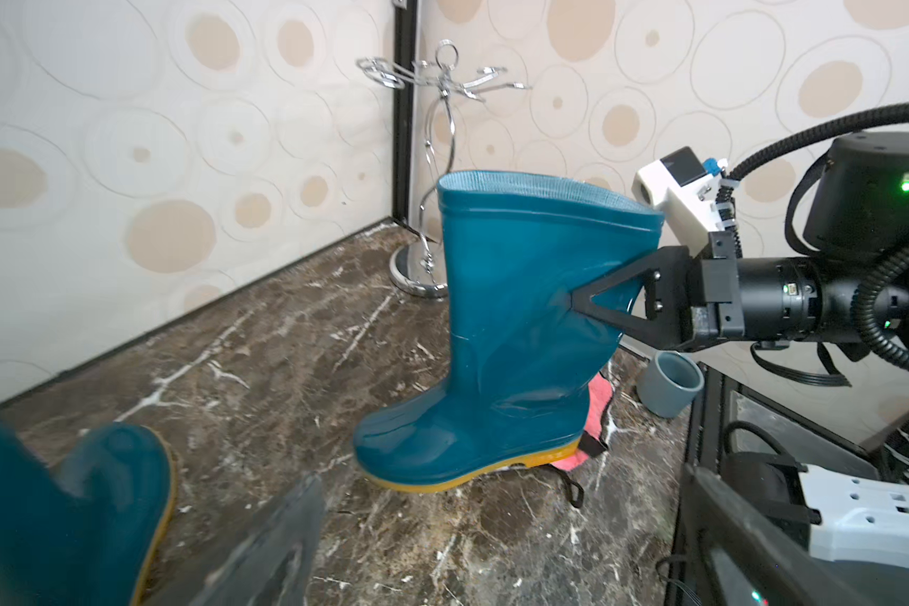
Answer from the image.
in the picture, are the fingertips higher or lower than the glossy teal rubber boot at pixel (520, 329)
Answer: Lower.
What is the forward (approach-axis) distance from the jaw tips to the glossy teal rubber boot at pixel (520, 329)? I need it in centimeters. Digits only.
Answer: 15.8
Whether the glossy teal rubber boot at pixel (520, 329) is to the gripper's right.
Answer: Yes.
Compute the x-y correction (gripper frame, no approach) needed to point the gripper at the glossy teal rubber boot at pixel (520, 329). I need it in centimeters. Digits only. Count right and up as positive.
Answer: (1.4, -5.5)
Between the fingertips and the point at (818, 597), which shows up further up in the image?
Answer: The fingertips.
